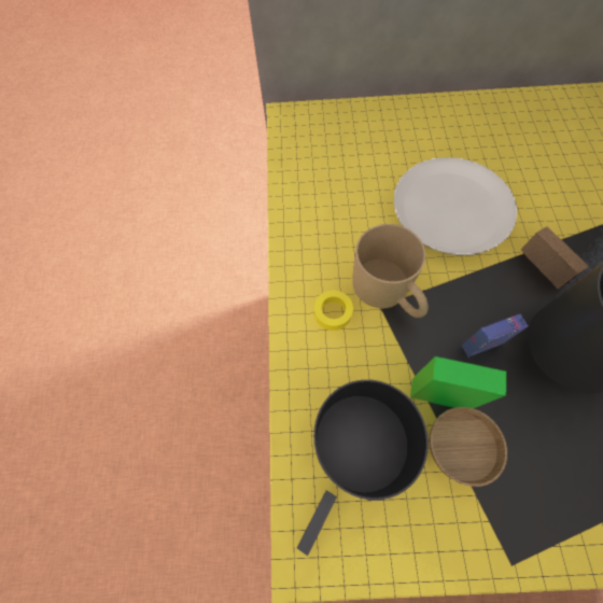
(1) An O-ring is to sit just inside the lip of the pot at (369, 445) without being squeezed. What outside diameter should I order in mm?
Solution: 107
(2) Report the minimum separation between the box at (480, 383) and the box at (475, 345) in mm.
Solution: 43
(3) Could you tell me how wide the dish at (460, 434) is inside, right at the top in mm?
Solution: 78
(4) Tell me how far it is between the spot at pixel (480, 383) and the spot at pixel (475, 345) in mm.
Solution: 97
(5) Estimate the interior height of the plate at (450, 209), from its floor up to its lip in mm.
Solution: 16
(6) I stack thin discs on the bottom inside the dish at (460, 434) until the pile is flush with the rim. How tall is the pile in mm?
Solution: 15
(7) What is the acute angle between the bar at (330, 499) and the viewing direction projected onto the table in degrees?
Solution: 35
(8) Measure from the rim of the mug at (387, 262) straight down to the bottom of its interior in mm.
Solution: 77
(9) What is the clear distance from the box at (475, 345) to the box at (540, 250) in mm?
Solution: 114
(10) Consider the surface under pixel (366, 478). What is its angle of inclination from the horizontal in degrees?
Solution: 0
